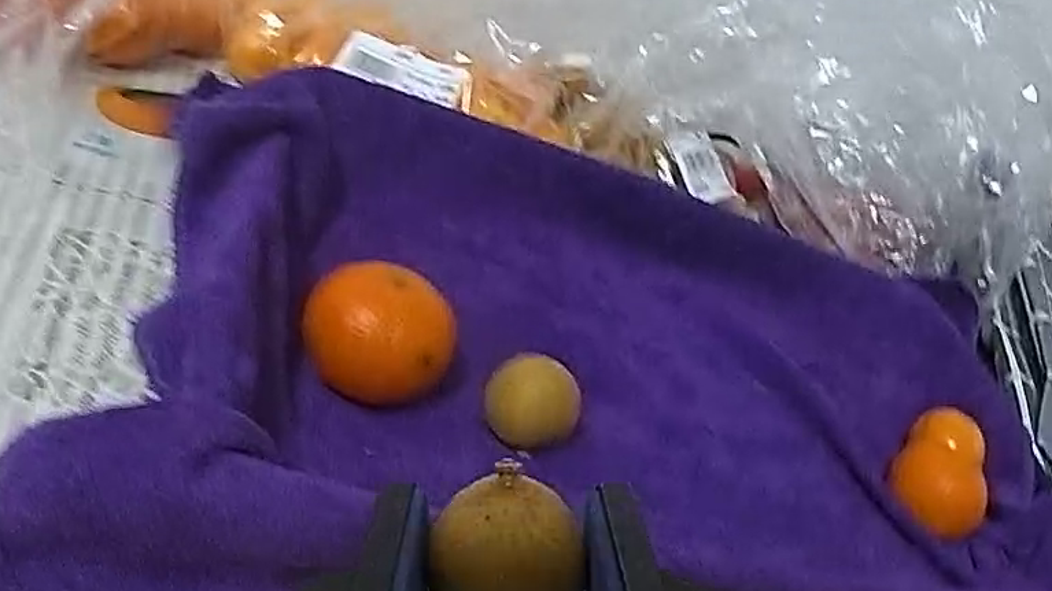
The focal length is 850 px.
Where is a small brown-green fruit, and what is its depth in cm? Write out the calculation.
Location: (532, 398)
Endpoints: (483, 403), (582, 403)
Span in the image = 582 - 483 = 99 px
Physical span ≈ 2.8 cm
Depth = focal length * physical span / span in the image = 850 * 2.8 / 99 = 24.0 cm
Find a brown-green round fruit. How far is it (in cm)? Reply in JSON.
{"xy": [505, 558], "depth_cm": 11.3}
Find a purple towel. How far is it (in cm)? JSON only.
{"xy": [697, 302], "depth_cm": 35.1}
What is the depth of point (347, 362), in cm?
21.7
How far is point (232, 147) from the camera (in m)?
0.249
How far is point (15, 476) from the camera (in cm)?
14.0
